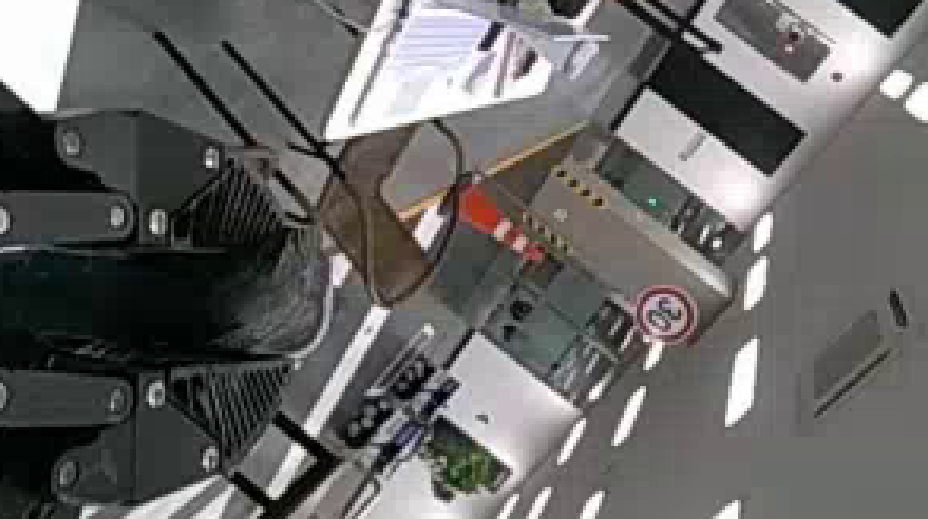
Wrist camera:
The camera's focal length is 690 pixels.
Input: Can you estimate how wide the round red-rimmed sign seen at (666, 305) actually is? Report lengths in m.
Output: Close to 0.431 m.
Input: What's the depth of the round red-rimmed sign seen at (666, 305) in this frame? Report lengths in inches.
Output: I'd say 195.7 in.
